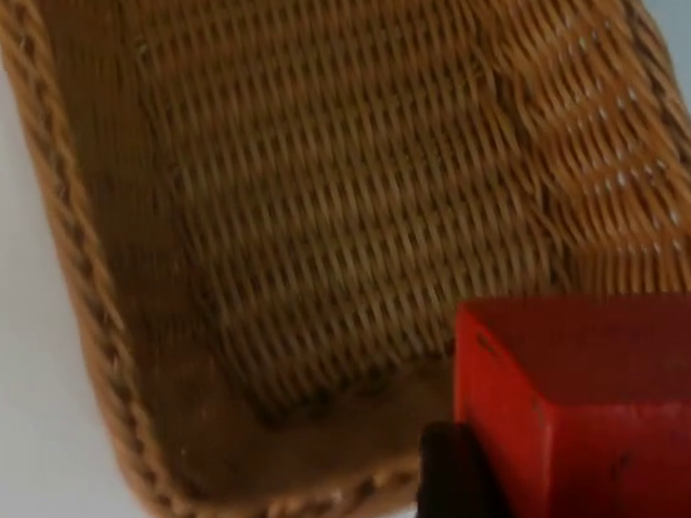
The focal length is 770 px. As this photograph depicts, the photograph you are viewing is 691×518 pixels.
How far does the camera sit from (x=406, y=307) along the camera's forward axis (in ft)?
0.918

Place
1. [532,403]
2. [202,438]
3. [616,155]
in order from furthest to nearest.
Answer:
1. [616,155]
2. [202,438]
3. [532,403]

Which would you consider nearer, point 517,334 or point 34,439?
point 517,334

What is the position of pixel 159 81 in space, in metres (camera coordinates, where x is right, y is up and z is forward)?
(-0.069, 0.066, 0.287)

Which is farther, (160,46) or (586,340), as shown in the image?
(160,46)

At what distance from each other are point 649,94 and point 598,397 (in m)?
0.184

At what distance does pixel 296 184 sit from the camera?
28.6 centimetres

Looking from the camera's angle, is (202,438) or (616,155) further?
(616,155)

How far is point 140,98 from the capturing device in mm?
285

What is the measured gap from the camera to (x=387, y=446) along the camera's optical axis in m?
0.230

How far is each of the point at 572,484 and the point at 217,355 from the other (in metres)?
0.201

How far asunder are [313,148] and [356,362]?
0.268 feet

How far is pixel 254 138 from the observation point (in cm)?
28.7

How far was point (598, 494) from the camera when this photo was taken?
0.085 metres

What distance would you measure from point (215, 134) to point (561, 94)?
125 millimetres

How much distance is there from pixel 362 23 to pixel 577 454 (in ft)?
0.793

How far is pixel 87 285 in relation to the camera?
221 millimetres

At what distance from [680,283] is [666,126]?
0.160 feet

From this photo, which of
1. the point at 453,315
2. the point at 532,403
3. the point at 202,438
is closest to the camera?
the point at 532,403

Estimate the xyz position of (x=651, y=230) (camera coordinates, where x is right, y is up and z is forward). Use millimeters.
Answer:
(99, 9, 251)

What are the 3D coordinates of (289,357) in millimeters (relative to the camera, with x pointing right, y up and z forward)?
(-20, -35, 274)

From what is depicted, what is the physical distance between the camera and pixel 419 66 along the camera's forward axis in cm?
29.6

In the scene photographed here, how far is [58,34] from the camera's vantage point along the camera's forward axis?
9.50 inches
